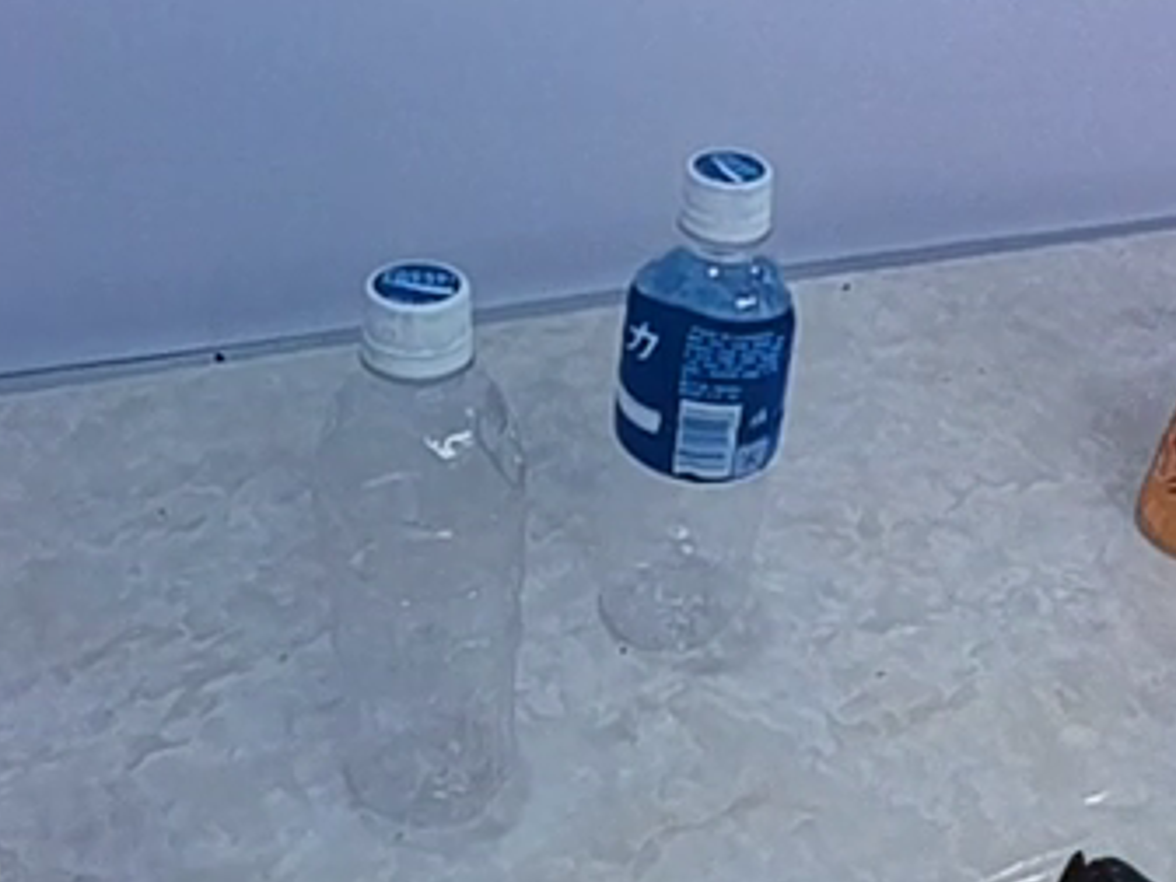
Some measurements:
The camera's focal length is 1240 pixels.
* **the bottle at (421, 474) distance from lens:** 34.5 centimetres
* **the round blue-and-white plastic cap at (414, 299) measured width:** 2.8 centimetres
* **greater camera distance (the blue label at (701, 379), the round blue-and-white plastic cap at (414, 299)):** the blue label
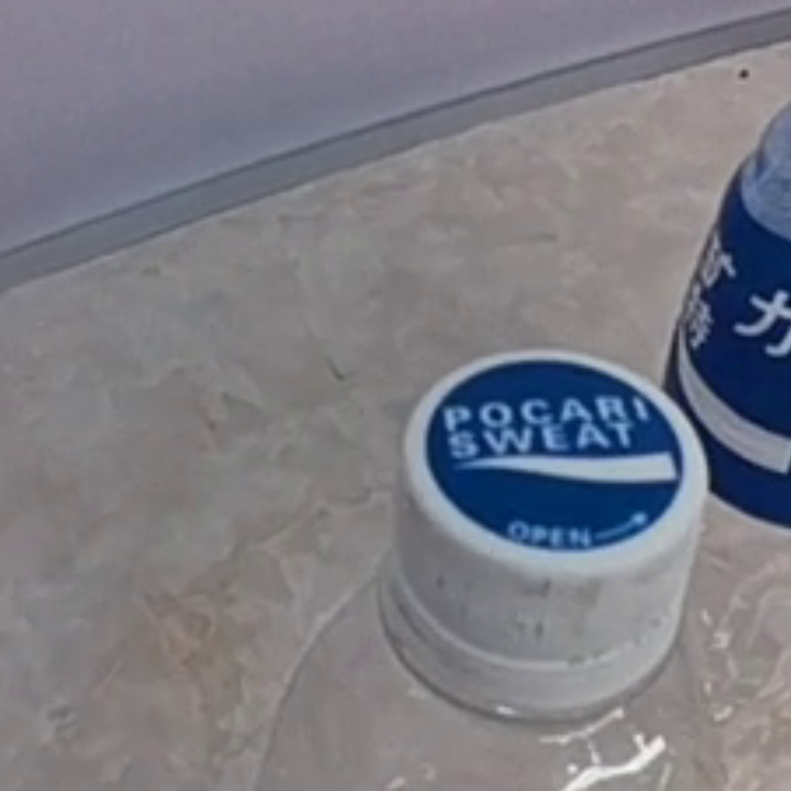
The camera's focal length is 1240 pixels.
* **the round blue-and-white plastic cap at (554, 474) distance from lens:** 11.2 centimetres
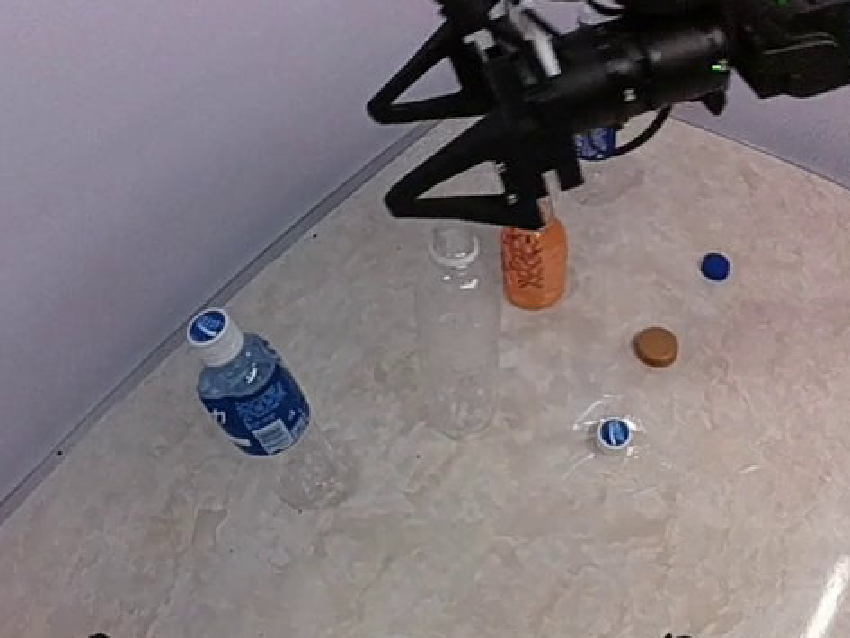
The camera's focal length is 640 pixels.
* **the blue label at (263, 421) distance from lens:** 42.0 centimetres
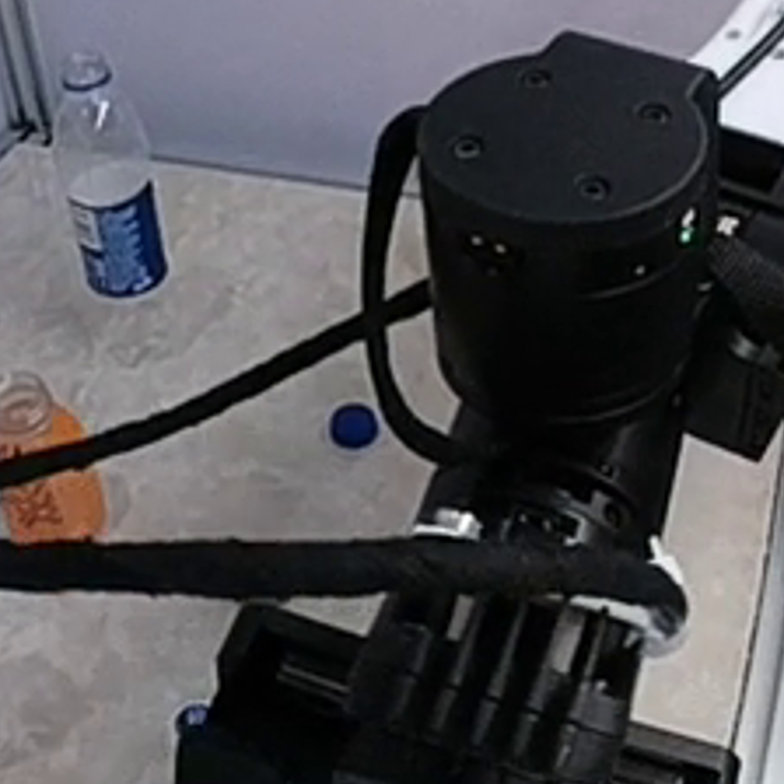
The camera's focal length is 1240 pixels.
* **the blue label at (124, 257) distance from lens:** 81.0 centimetres
